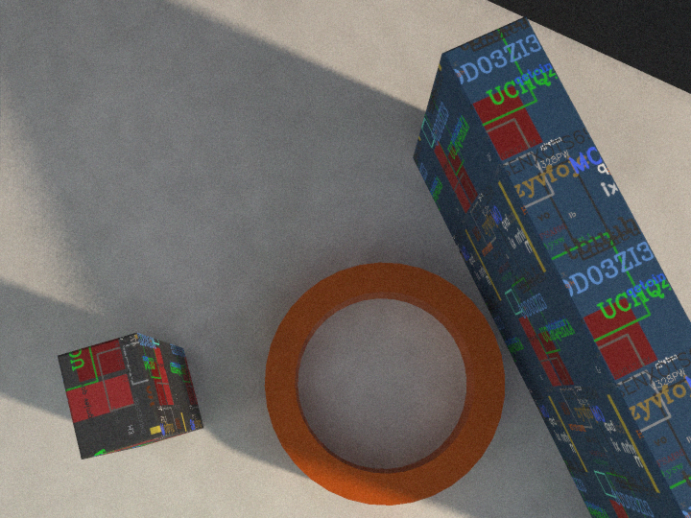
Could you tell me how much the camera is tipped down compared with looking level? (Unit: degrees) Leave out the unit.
80

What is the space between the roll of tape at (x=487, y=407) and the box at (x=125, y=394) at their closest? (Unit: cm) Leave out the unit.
3

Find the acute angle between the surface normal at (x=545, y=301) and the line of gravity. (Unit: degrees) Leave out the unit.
90

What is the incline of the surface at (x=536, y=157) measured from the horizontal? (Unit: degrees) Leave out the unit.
0

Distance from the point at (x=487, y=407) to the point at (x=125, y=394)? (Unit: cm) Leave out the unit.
15

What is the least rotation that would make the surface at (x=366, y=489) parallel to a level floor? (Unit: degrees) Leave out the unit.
0

